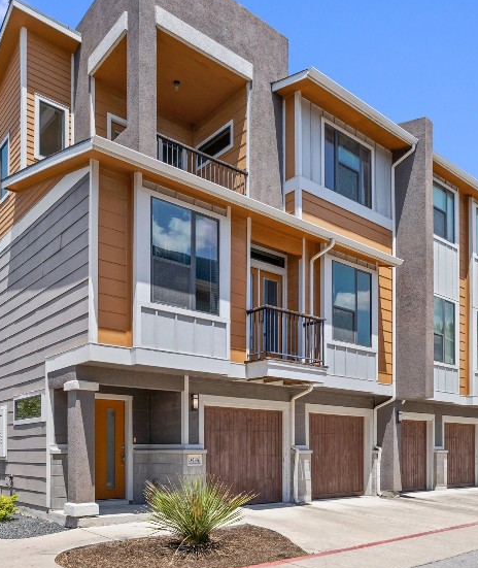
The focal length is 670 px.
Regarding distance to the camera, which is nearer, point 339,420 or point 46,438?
point 46,438

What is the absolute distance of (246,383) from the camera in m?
14.1

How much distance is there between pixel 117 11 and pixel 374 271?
850 centimetres

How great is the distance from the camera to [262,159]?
15366 millimetres

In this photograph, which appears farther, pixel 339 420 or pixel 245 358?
pixel 339 420

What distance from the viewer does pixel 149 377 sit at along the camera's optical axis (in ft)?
40.1

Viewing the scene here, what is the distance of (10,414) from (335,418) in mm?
7866

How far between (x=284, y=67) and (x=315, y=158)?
7.98 ft

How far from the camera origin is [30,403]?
44.9ft

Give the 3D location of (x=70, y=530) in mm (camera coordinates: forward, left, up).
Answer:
(10853, 2801, -4094)

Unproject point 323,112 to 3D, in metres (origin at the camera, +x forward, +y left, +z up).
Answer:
(16.53, -2.06, 4.15)

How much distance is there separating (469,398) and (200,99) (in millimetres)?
11830

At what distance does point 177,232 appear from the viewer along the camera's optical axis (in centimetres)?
1237

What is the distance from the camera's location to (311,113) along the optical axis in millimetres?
16256

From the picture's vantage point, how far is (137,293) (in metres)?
11.5

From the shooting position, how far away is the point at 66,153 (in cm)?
1178

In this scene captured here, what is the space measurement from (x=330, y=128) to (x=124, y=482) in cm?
970

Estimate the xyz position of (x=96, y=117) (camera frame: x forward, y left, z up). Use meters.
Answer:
(15.02, 3.18, 3.71)

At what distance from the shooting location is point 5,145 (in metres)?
16.2

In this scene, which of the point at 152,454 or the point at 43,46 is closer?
the point at 152,454

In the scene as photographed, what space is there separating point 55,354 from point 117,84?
6.52 metres
